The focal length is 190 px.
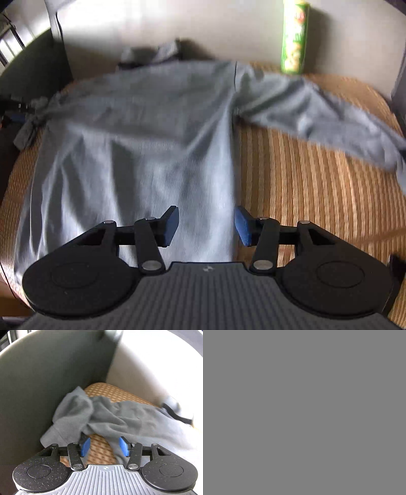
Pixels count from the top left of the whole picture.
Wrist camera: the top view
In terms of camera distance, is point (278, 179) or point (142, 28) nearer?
point (278, 179)

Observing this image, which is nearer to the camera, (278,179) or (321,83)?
(278,179)

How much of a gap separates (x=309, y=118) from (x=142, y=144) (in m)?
0.293

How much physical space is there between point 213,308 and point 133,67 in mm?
555

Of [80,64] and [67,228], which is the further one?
[80,64]

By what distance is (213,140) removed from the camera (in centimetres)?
29.2

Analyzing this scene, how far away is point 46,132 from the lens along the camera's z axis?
0.351 meters

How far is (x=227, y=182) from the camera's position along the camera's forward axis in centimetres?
25.1

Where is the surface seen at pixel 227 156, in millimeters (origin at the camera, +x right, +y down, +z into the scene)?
(33, -18, 270)

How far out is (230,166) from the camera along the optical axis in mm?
261

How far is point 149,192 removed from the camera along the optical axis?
10.36 inches

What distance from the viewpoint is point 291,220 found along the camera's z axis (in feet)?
0.752

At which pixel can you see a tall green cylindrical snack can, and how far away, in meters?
(294, 38), 0.327 meters

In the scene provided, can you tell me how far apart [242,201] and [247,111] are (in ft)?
0.513

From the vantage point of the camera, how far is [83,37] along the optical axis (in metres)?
0.419

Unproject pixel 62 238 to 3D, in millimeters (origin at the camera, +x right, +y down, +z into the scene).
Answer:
(-231, 112, 230)

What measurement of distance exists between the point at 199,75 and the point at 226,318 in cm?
43.6

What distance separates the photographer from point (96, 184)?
0.270 m

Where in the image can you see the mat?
(317, 190)
